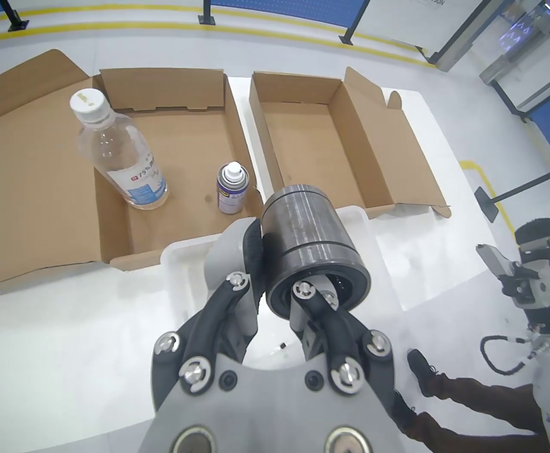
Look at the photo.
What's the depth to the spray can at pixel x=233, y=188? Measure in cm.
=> 28.0 centimeters
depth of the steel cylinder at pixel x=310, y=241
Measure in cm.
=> 10.4 centimeters
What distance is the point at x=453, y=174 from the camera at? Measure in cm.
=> 57.0 centimeters
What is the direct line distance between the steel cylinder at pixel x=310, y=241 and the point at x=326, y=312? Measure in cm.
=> 3.6 centimeters
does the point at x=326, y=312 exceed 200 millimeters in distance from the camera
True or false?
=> false
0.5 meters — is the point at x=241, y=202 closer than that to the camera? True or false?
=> true
